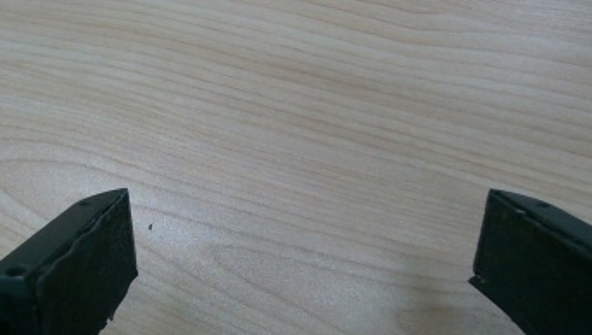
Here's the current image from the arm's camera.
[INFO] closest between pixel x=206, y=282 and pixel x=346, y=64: pixel x=206, y=282
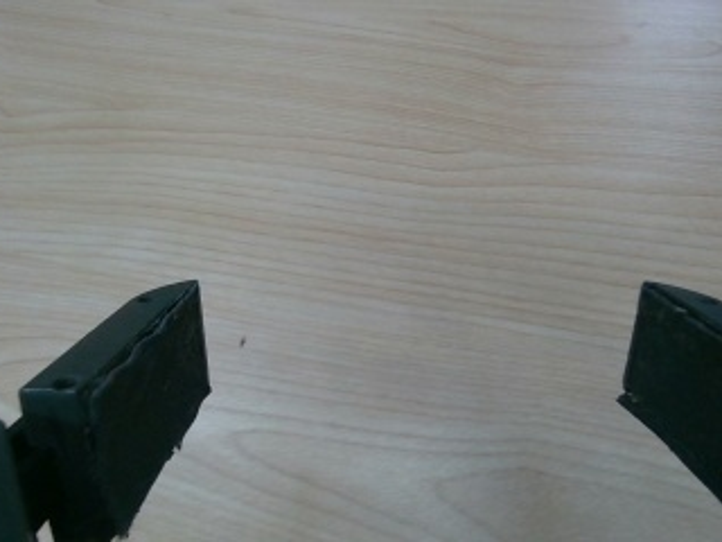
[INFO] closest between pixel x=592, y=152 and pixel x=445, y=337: pixel x=445, y=337
